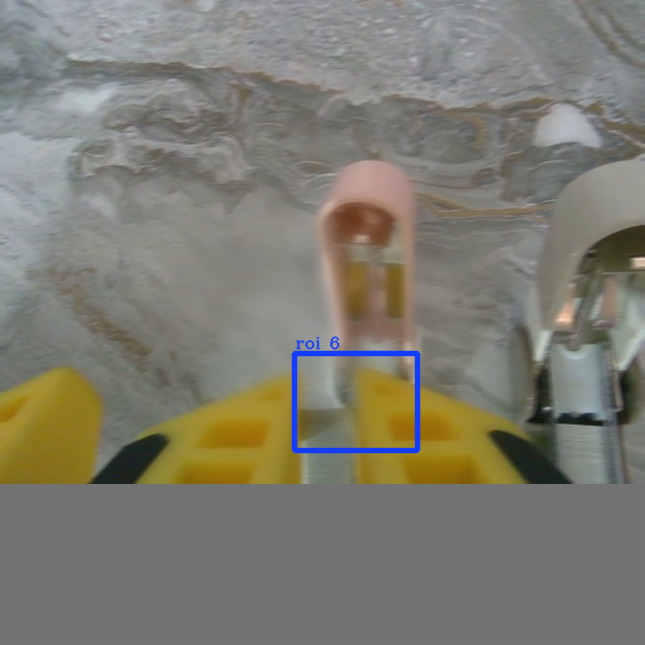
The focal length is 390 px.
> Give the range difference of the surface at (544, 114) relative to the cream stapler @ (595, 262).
69 mm
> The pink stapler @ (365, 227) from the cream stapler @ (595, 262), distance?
46 mm
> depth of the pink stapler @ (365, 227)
90 mm
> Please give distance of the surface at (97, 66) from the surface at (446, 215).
200 mm
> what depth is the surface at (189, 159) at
181 mm
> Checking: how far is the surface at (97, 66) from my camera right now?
211 mm
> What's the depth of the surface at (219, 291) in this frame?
162 mm
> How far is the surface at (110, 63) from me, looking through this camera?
209 mm
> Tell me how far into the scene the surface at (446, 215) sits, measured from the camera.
146 mm
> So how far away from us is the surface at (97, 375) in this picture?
167 mm
